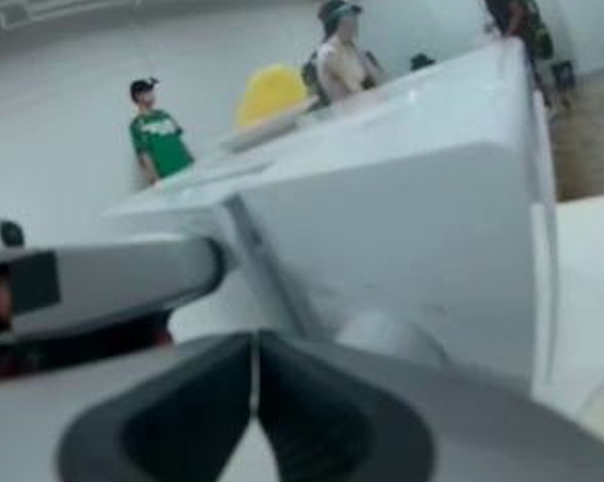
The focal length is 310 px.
(1) Which is more close to camera, the spot at pixel (x=233, y=73) or the spot at pixel (x=38, y=69)?
Solution: the spot at pixel (x=38, y=69)
(2) Does the spot at pixel (x=159, y=99) appear deeper in the image than the spot at pixel (x=275, y=108)? Write 1 for yes and 0 for no.
Solution: 1
(3) Roughly how far is the spot at pixel (x=370, y=307) from the spot at pixel (x=275, y=108) in the actual scene?
Solution: 0.18 meters
(4) What's the 3D distance the spot at pixel (x=233, y=73) to the spot at pixel (x=48, y=44)?
Solution: 2.24 meters
(5) What distance separates the spot at pixel (x=124, y=31) from the camera?
Solution: 2.53 meters
(6) Is the spot at pixel (x=48, y=44) nearer to the camera than the spot at pixel (x=370, y=307), or the other way round?
Solution: the spot at pixel (x=370, y=307)
